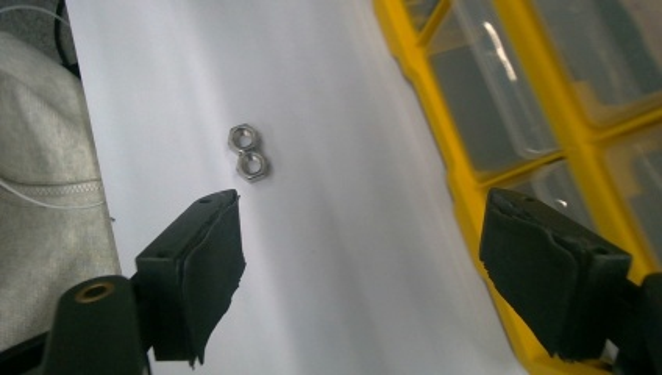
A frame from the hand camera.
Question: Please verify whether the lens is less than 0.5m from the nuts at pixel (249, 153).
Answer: Yes

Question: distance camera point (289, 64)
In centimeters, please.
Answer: 27.8cm

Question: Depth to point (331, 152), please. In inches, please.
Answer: 10.5in

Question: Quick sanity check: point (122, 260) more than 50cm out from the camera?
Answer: No

